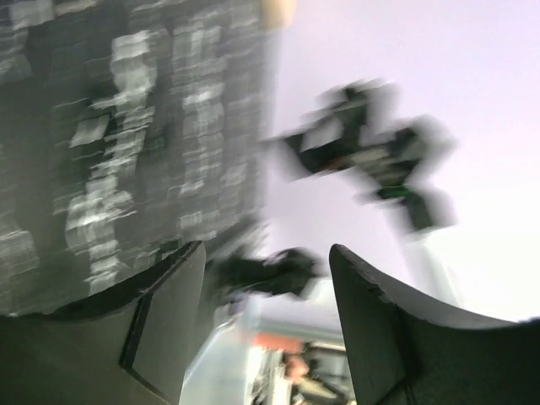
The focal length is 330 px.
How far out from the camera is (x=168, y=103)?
33.8 cm

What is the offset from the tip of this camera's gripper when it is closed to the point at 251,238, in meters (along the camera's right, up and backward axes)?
(-0.046, -0.058, -0.633)

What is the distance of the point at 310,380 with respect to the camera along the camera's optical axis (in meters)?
1.428

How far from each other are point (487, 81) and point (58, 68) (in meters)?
0.863

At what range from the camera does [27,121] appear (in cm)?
17.6

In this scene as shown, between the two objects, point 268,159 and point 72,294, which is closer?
point 72,294

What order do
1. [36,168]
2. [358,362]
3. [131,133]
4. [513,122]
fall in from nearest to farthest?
[358,362], [36,168], [131,133], [513,122]

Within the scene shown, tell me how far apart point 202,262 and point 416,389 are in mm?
92

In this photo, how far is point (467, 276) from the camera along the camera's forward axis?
80.3 cm

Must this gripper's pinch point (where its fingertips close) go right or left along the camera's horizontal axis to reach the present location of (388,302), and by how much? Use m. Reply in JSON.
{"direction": "right", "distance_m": 0.030}

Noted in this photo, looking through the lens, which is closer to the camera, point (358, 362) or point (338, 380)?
point (358, 362)

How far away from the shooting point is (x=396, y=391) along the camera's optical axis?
0.232ft

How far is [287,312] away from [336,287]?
838mm

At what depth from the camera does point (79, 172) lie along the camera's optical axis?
219 millimetres

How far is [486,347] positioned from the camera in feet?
0.148

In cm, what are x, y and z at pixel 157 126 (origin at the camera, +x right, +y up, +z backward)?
(-11.1, 7.7, -31.9)

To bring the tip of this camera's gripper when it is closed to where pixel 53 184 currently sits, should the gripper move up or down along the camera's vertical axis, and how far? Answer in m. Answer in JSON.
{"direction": "up", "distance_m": 0.032}

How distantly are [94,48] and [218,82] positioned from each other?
0.282 m

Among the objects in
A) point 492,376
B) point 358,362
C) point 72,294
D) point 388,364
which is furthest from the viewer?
point 72,294

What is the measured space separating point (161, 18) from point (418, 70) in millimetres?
675

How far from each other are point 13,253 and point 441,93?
0.863 meters

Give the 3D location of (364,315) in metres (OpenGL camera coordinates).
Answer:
(0.026, -0.031, -0.091)

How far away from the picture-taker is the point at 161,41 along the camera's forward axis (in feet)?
1.023

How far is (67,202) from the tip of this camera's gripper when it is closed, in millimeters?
145

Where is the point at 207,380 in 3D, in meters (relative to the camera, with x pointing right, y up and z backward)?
(-0.105, -0.290, -0.543)

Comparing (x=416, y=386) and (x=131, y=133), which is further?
(x=131, y=133)

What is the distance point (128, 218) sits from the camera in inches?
11.08
